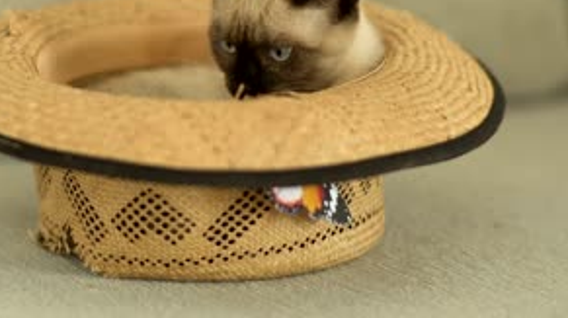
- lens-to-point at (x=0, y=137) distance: 1021 millimeters
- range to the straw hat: 999 millimeters
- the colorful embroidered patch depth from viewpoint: 1039 millimeters
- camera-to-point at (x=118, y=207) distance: 1052 millimeters
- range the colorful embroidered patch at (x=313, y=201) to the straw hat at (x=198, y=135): 82 millimeters
